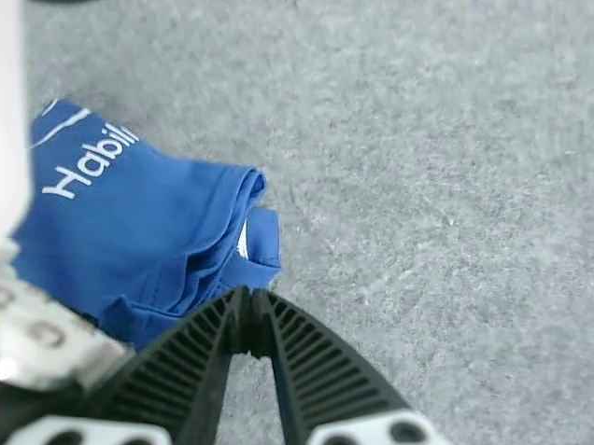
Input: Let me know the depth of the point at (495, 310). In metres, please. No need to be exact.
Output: 0.23
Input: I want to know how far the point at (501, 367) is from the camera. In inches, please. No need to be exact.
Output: 9
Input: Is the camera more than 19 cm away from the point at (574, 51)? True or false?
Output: True
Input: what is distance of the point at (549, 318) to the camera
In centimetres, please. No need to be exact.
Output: 23
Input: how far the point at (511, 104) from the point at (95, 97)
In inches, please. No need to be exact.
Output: 11
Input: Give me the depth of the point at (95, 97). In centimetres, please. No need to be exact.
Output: 30
